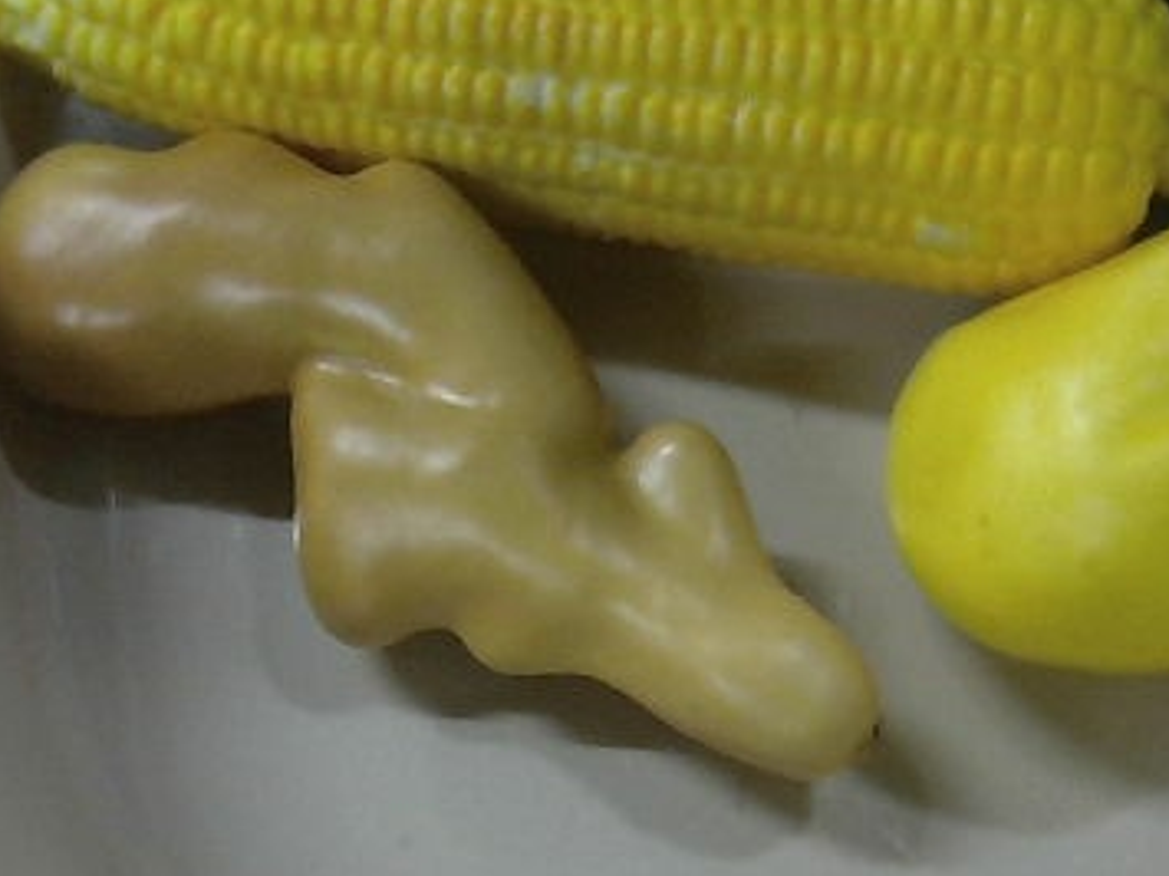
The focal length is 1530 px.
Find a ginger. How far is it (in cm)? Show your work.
Position in the image: (202, 274)
Edges: (58, 152), (849, 760)
Size in the image = sqrt((849 - 58)**2 + (760 - 152)**2) = 998 px
Physical size ~ 12.8 cm
Depth = focal length * physical size / size in the image = 1530 * 12.8 / 998 = 19.6 cm
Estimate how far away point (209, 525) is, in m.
0.218
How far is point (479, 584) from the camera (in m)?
0.188
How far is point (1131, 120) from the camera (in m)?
0.191
